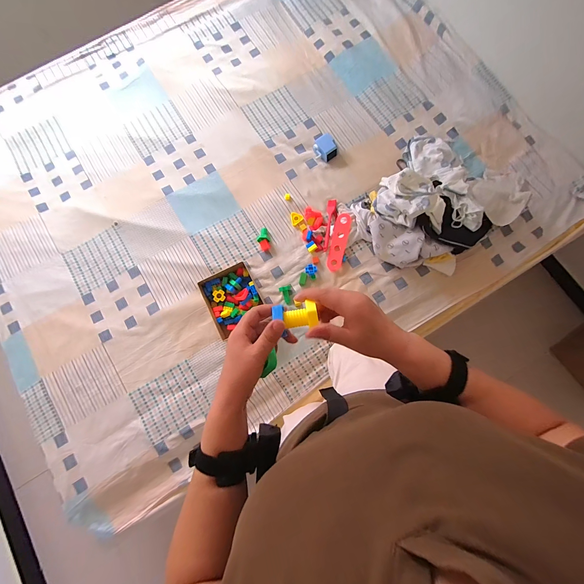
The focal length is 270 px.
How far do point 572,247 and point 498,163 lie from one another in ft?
2.00

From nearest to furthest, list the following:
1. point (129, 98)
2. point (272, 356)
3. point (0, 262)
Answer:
point (272, 356) → point (0, 262) → point (129, 98)

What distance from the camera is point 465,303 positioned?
0.92 metres

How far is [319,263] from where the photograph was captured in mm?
949

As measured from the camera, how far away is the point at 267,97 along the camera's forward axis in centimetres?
108.4

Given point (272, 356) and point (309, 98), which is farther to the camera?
point (309, 98)

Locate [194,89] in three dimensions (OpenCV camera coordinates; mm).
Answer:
(-384, -803, 1073)

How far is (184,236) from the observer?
967 mm

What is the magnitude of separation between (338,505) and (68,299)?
3.557 feet

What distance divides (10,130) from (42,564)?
1814 mm

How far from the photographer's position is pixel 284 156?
40.57 inches

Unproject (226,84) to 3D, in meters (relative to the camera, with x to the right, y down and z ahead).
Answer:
(-0.264, -0.830, 1.088)

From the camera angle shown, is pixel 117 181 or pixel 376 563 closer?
pixel 376 563

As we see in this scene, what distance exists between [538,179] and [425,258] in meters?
0.56

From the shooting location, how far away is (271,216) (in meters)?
1.00

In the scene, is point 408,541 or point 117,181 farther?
point 117,181

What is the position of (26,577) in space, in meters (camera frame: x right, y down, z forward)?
(-1.102, 1.183, 1.125)

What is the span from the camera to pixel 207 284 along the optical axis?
881 mm

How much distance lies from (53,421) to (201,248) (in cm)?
71.6

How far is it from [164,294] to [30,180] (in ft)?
2.25

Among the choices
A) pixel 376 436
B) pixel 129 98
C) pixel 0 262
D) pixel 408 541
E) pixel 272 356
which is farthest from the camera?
pixel 129 98

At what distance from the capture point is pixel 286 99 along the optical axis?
1094 mm

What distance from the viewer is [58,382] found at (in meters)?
0.88
